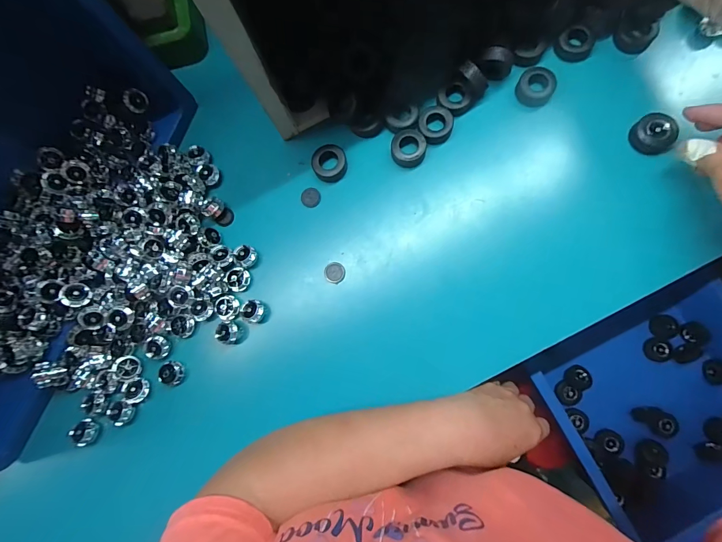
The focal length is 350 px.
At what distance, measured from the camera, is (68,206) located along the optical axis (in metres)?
0.381

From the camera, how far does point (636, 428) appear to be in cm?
56.9

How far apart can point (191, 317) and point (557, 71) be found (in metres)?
0.542

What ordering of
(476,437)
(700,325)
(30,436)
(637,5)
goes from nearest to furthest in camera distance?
1. (476,437)
2. (637,5)
3. (30,436)
4. (700,325)

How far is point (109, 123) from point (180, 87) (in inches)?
3.63

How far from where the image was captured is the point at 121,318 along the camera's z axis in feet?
1.256

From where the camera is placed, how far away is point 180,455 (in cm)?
49.9

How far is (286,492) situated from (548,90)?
455 millimetres

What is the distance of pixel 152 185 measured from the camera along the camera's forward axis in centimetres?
38.0

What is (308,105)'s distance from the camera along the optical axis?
385mm

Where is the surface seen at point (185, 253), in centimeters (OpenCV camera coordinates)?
(-18.7, -1.8, 37.6)

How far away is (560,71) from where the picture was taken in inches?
17.92

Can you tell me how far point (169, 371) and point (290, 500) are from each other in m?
0.194

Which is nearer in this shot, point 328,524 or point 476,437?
point 328,524

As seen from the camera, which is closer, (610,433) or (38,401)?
(38,401)

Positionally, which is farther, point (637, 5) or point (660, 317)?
point (660, 317)

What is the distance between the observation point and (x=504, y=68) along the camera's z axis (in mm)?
363

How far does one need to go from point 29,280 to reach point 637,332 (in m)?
0.869

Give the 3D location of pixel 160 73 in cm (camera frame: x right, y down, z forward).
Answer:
(-20.7, -20.4, 36.3)

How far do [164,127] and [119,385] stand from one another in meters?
0.293

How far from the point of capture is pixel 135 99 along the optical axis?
15.87 inches

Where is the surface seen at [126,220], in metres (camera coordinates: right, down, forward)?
(-0.257, -0.055, 0.387)

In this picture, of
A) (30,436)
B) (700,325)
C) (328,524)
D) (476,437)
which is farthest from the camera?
(700,325)
